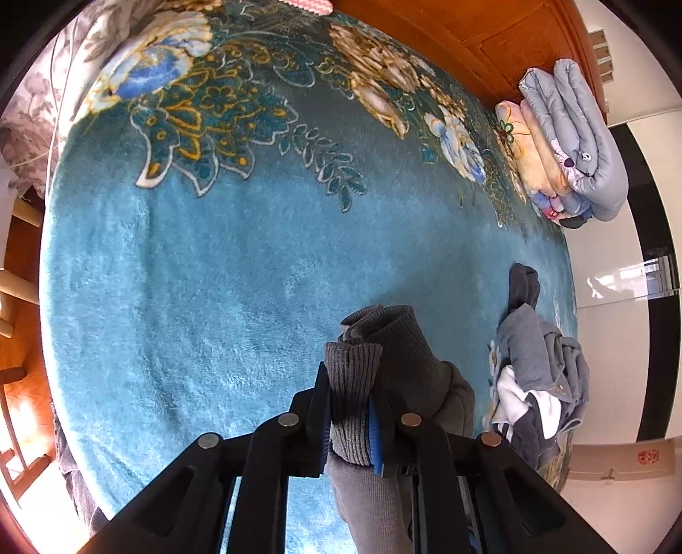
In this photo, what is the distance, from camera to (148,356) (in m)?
0.121

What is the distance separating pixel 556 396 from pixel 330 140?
1.507 feet

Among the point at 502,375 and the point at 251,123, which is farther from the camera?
the point at 502,375

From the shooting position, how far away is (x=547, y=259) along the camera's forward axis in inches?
27.10

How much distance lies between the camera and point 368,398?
0.100 m

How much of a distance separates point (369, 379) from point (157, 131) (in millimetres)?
222

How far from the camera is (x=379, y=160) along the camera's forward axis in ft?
0.866

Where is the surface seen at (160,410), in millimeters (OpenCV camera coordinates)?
(-112, 67, 119)

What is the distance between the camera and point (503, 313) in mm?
392

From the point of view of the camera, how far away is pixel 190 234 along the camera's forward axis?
0.145 metres

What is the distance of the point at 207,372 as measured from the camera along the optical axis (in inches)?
5.57

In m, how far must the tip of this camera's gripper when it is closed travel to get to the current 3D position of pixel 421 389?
0.046

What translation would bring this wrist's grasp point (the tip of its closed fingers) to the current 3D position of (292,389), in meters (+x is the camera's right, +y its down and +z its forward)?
(-0.036, 0.027, 0.042)

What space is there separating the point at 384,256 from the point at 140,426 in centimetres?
24.0

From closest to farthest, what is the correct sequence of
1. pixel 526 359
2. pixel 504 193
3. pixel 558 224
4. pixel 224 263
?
pixel 224 263
pixel 526 359
pixel 504 193
pixel 558 224

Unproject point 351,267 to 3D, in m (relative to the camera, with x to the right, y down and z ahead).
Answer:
(0.005, -0.027, 0.216)

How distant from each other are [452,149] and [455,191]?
112 mm

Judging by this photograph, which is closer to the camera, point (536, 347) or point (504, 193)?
point (536, 347)

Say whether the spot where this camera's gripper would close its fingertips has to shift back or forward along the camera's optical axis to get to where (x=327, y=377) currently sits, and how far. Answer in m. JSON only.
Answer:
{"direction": "back", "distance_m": 0.024}

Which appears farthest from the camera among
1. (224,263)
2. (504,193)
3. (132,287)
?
(504,193)

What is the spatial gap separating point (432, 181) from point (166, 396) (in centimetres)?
37.3

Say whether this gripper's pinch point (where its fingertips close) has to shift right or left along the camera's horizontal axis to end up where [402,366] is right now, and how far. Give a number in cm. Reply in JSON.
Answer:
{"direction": "right", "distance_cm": 2.9}

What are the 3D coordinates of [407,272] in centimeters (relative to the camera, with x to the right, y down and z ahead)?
(6.2, -2.8, 25.7)

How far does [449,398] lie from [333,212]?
169 mm

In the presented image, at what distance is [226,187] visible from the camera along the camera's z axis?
0.530 feet

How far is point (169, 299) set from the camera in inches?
5.27

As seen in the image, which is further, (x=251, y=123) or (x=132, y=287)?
(x=251, y=123)
